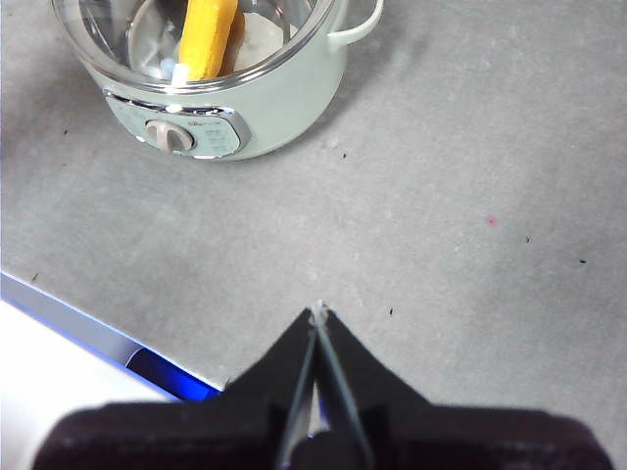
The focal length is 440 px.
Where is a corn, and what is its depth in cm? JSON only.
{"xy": [208, 33], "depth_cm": 39.8}
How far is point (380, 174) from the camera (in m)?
0.45
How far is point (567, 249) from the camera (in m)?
0.42
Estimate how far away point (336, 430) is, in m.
0.09
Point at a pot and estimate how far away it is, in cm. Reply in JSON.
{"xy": [284, 97], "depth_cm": 37.2}
